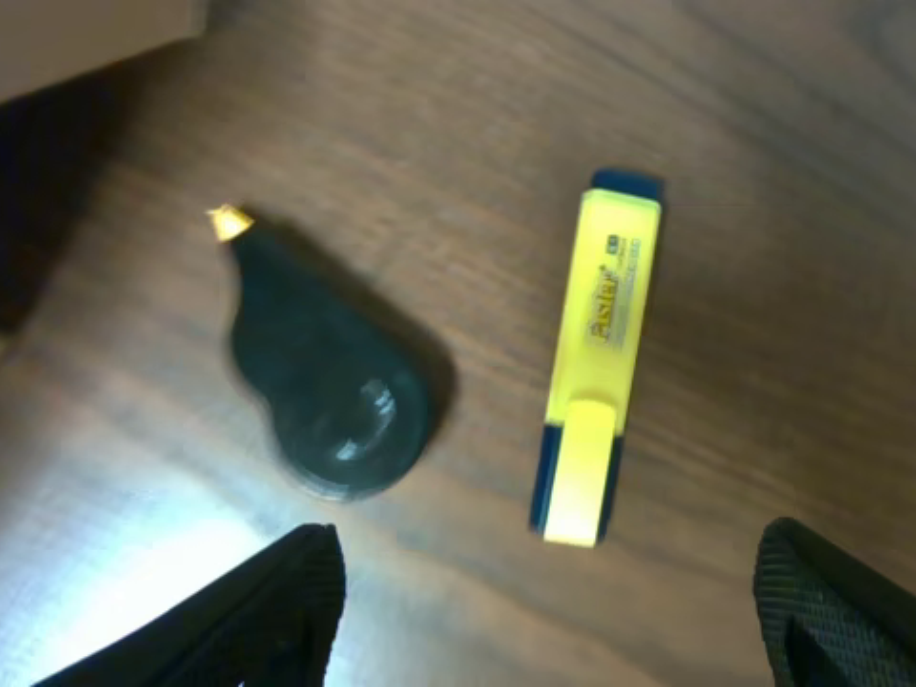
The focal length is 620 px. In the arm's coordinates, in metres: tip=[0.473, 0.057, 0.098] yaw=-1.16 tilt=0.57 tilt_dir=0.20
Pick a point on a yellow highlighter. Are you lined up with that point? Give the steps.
Yellow highlighter: at (619, 210)
Going straight down, the gripper lands at: (500, 491)
Gap right in the picture ≈ 0.034 m
Gap up in the picture ≈ 0.089 m
Picture right, in the arm's axes = (cos(yaw), sin(yaw)) = (cos(-1.16), sin(-1.16)) = (0.399, -0.917)
Picture up, in the arm's axes = (-sin(yaw), cos(yaw)) = (0.917, 0.399)
Move = gap right · picture right + gap up · picture up = 0.034 · (0.399, -0.917) + 0.089 · (0.917, 0.399) = (0.095, 0.004) m
New position = tip + move = (0.473, 0.057) + (0.095, 0.004) = (0.568, 0.061) m
Distance to move = √(0.095² + 0.004²) = 0.095 m
Lined up (within 0.02 m)? 0.095 ≥ 0.02, so no
